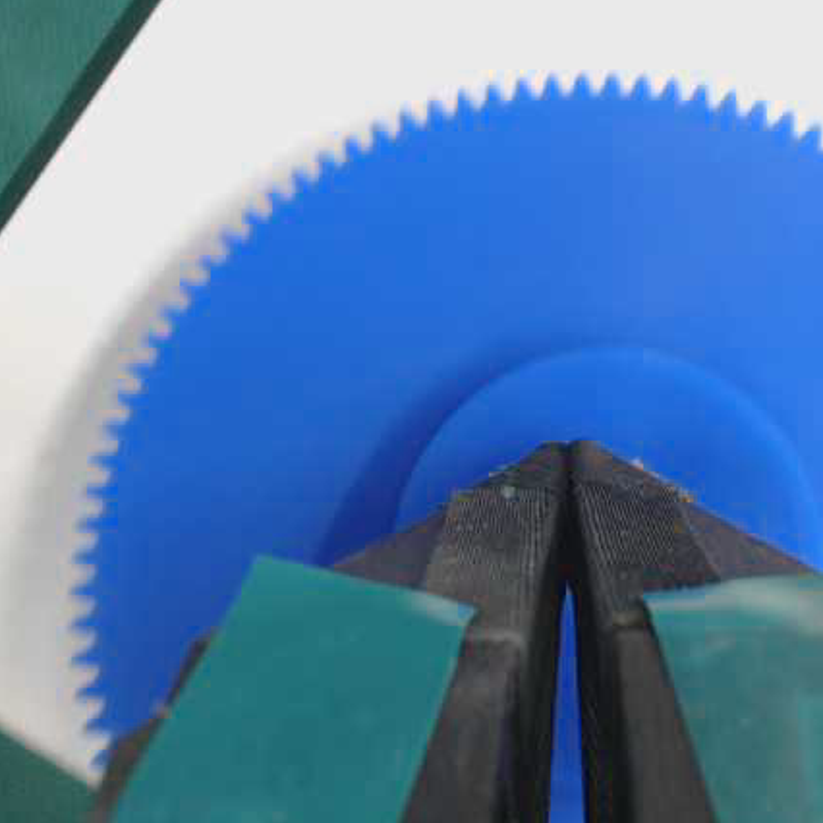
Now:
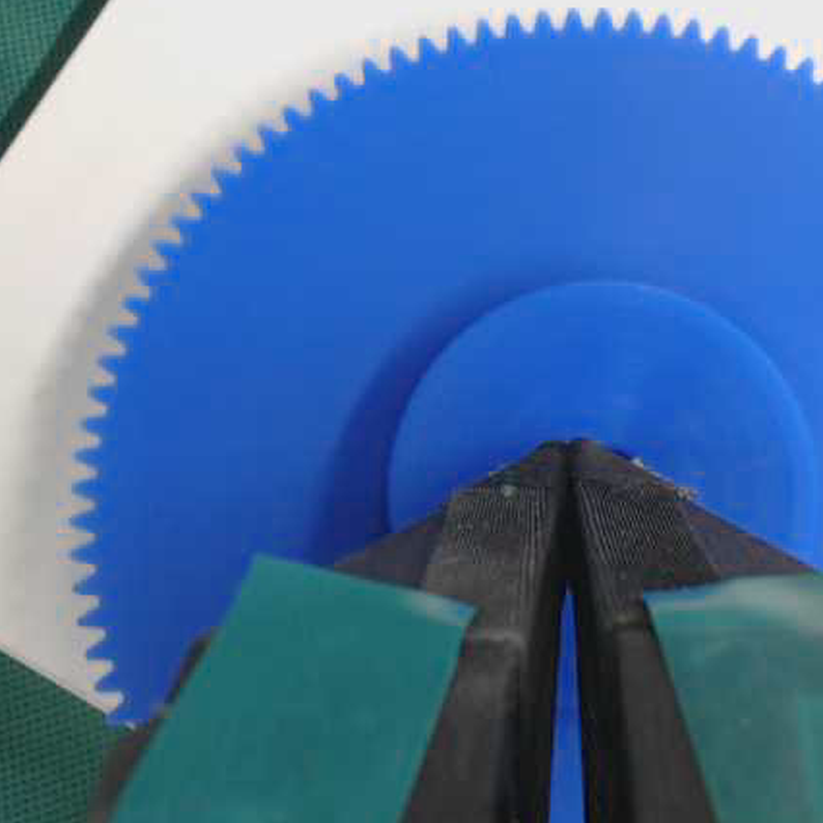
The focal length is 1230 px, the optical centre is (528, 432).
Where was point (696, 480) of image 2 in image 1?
hidden
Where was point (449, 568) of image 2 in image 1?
on the gripper
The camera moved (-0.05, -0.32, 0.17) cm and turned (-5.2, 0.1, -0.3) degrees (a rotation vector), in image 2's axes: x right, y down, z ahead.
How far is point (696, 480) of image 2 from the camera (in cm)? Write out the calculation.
Match in image 1: hidden, so can't triangulate
Estimated depth ≈ 15.0 cm
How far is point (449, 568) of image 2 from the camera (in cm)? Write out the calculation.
Match in image 1: it moves with the camera, so can't triangulate
Estimated depth ≈ 10.4 cm
